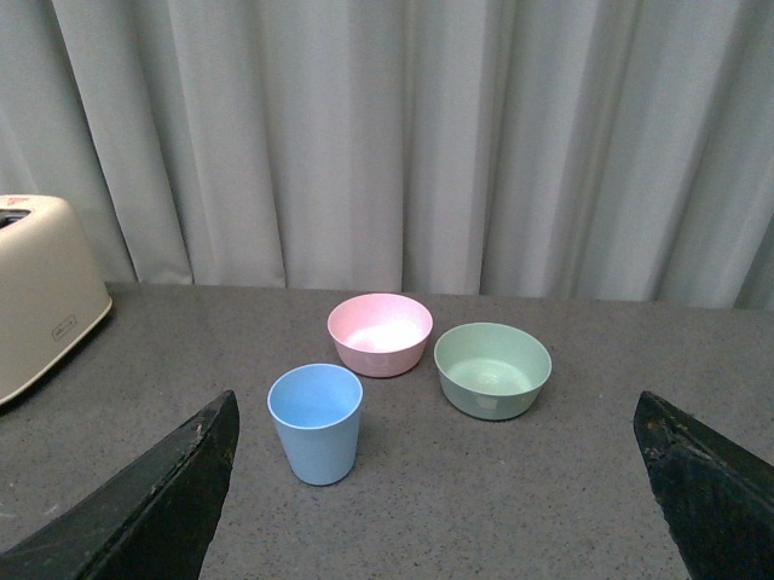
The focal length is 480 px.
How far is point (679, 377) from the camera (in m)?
0.538
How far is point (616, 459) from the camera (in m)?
0.439
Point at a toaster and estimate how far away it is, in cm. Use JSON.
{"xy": [55, 299], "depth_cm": 54.3}
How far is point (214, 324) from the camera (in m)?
0.636
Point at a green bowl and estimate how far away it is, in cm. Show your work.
Location: (492, 365)
Edge pixels: (439, 371), (550, 371)
Size in the image = 550 - 439 = 111 px
Actual size ≈ 11.6 cm
Depth = focal length × actual size / size in the image = 480 × 11.6 / 111 = 50.2 cm
